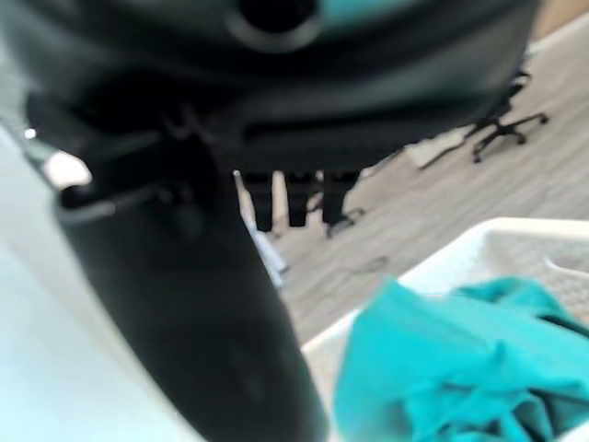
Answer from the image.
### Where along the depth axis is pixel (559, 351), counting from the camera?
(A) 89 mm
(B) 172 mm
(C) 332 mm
B

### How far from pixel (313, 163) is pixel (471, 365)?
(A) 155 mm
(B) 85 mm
A

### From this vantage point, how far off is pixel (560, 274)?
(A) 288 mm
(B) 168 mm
A

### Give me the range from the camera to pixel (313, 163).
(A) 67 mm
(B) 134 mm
A

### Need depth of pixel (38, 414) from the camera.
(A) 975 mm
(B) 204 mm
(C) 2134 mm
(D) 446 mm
B

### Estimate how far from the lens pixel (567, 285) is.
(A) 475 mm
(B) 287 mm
B

